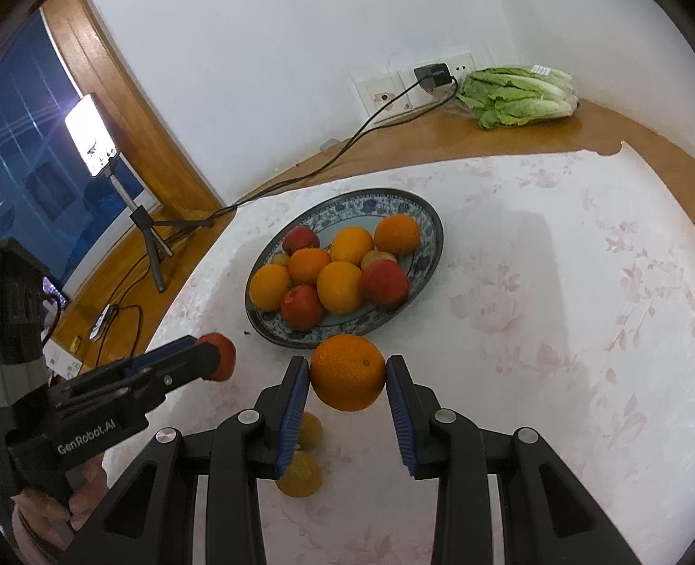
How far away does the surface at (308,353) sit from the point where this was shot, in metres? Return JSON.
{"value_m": 0.194}

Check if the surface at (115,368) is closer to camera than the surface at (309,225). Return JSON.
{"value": true}

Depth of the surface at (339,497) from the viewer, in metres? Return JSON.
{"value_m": 0.120}

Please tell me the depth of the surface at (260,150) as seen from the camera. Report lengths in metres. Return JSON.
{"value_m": 0.461}

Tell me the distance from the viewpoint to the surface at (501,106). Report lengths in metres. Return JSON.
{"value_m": 0.305}

